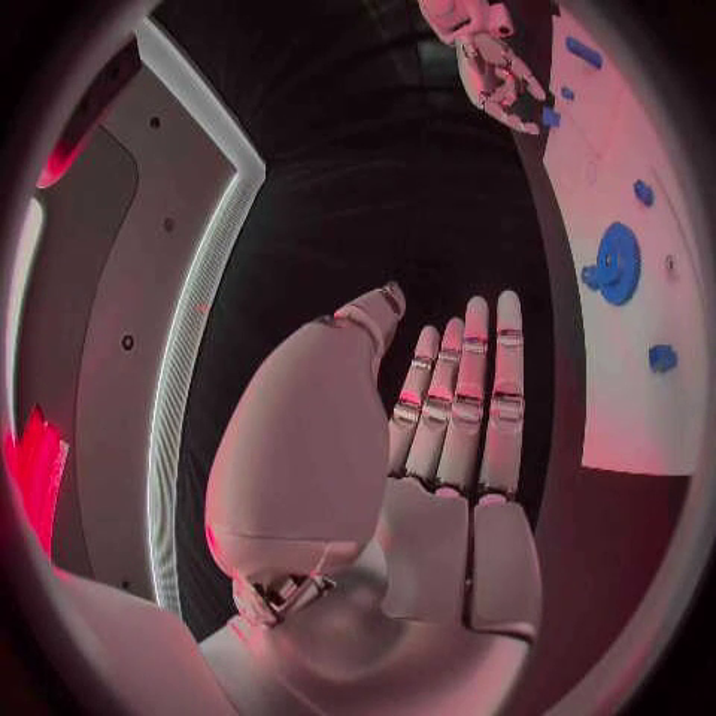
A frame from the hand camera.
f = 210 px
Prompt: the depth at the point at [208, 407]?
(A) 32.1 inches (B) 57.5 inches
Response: A

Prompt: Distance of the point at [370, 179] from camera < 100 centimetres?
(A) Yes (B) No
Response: A

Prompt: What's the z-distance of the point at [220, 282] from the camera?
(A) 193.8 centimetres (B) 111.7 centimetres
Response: B

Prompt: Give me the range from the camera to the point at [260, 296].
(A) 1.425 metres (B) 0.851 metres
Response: B

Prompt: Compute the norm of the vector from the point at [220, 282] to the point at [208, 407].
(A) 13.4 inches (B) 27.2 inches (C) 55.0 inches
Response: B

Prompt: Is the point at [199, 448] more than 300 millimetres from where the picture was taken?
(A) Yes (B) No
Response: A

